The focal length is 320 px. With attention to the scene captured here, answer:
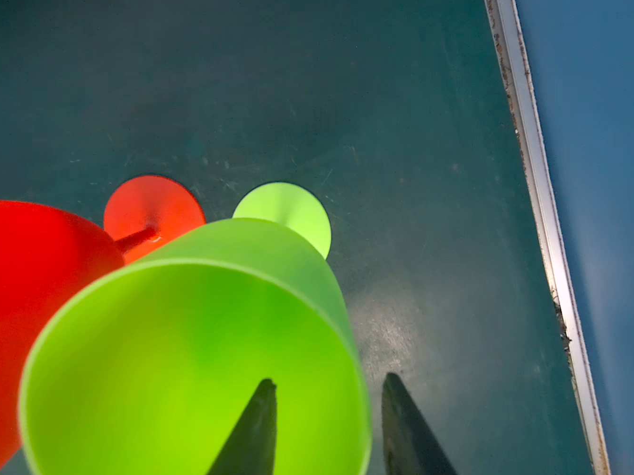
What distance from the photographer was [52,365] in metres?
0.08

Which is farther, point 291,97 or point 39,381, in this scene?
point 291,97

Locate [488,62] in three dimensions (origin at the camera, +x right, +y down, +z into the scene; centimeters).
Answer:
(11.5, -11.0, 20.3)

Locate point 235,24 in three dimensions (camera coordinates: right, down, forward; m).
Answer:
(-0.053, -0.132, 0.201)

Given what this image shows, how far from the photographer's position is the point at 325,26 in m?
0.20

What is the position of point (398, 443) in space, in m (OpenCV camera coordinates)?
(0.018, 0.041, 0.071)

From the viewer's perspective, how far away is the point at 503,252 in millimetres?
237

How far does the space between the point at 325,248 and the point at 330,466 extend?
149mm

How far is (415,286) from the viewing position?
9.66 inches

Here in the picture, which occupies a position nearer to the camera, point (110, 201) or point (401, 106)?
point (401, 106)

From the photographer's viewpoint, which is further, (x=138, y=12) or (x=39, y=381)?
(x=138, y=12)

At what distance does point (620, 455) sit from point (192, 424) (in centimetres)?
40.1

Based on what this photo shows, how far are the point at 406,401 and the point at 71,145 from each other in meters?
0.26

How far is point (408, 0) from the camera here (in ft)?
0.64

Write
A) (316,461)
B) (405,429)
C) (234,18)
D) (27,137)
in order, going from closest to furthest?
(405,429) → (316,461) → (234,18) → (27,137)

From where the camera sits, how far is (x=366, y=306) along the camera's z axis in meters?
0.25

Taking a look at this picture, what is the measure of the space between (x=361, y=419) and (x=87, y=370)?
7.7cm

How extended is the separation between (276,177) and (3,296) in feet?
0.53

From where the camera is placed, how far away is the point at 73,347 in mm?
86

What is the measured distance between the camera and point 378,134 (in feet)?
0.71

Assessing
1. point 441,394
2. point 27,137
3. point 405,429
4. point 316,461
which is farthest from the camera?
point 441,394

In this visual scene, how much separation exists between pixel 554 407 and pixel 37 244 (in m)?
0.35

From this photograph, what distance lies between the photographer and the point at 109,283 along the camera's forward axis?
0.08 meters
